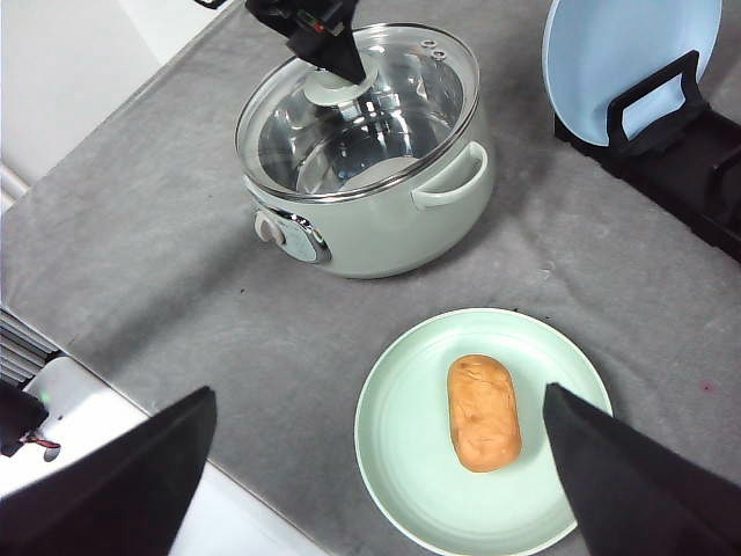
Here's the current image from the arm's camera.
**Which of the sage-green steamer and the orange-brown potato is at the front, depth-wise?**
orange-brown potato

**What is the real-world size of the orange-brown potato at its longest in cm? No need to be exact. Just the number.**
9

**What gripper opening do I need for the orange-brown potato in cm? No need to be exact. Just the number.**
5

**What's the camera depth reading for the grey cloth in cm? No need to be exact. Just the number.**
63

